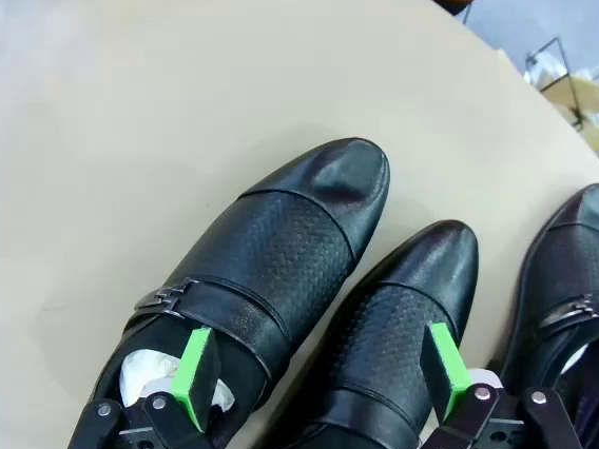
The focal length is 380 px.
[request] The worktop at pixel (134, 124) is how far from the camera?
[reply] Close to 26.1 centimeters.
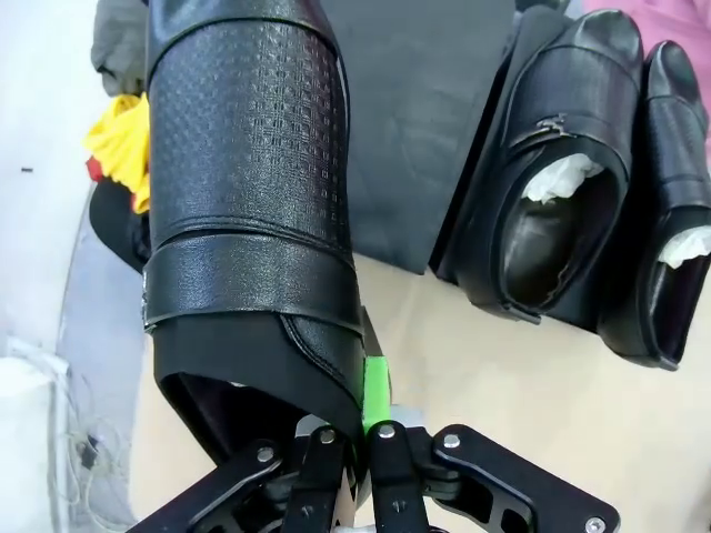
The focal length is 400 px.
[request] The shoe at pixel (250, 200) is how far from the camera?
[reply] Close to 10.7 centimeters.
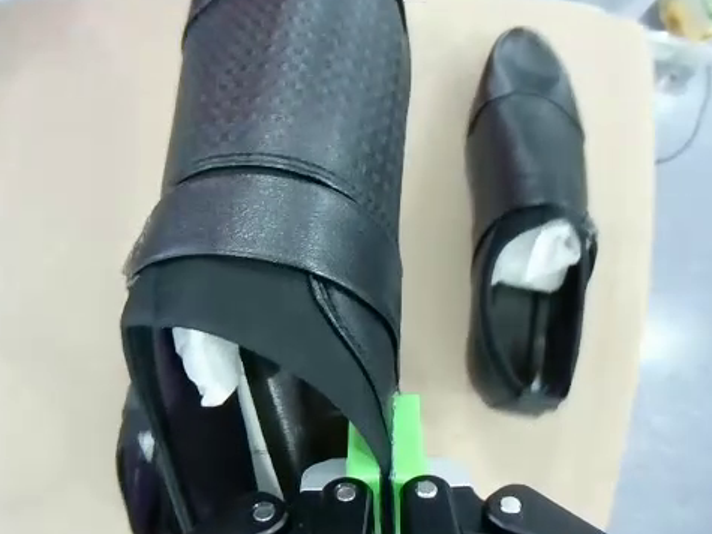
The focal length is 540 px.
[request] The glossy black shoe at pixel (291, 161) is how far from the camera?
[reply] Close to 11.5 centimeters.
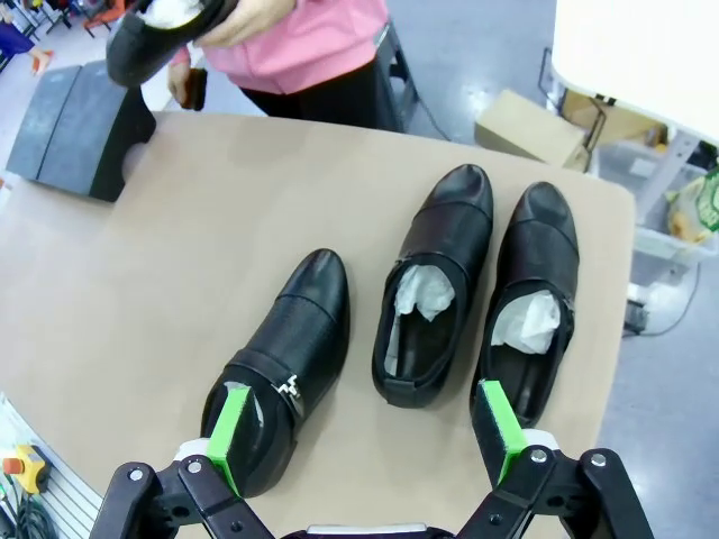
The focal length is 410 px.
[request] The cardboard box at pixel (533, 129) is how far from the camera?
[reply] Close to 123.2 centimeters.
